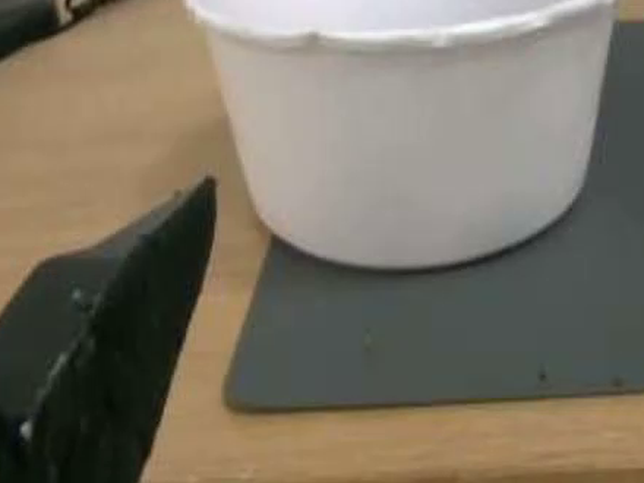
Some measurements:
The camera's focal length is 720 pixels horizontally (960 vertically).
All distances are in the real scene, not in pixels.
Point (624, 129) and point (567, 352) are nineteen centimetres apart.
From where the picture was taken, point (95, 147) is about fifty centimetres away.
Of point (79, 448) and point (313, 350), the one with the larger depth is point (313, 350).
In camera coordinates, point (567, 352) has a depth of twenty-seven centimetres.
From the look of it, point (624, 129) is forty-one centimetres from the camera.
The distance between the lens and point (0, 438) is eight centimetres.
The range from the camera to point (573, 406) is twenty-five centimetres.
